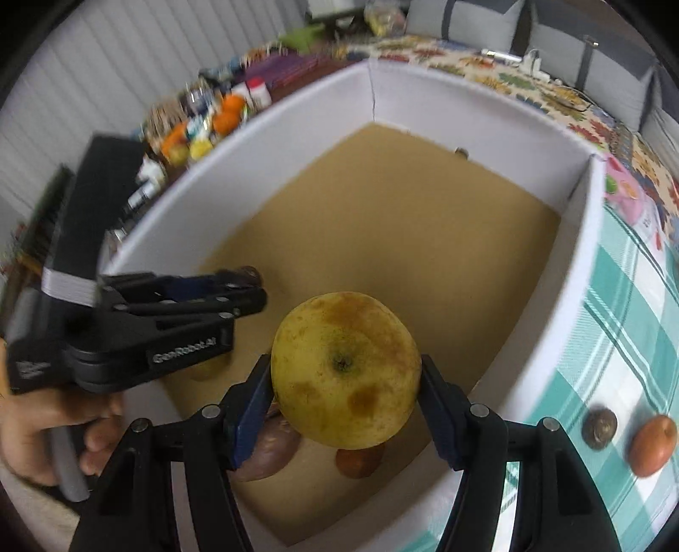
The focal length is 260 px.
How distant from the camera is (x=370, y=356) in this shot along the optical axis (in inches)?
3.47

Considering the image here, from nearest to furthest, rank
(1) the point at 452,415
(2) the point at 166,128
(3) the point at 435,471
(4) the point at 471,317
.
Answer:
(1) the point at 452,415
(3) the point at 435,471
(4) the point at 471,317
(2) the point at 166,128

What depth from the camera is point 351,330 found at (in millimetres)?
92

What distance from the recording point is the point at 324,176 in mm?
293

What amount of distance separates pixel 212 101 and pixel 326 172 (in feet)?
1.83

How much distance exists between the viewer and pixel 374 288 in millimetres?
227

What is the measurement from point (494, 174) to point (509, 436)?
29.3cm

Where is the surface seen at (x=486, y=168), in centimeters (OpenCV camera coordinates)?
(17.3, -14.9, 25.5)

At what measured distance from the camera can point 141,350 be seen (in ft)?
0.26

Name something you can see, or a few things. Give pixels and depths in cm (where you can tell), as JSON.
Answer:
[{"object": "orange-red fruit", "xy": [652, 444]}, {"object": "teal checked cloth", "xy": [628, 339]}, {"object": "big yellow fruit", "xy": [346, 369], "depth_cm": 8.7}, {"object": "dark round fruit", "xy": [599, 429]}, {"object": "box", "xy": [573, 297]}]

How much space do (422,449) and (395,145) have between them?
0.33 meters

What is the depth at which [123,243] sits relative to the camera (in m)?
0.44

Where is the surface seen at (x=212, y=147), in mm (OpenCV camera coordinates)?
(-278, -310, 446)

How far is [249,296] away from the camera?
173 mm

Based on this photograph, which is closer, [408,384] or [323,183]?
[408,384]

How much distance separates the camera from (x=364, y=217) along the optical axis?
25.8 cm

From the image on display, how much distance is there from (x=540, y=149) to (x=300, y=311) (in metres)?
0.28

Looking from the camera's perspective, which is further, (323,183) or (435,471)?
(323,183)
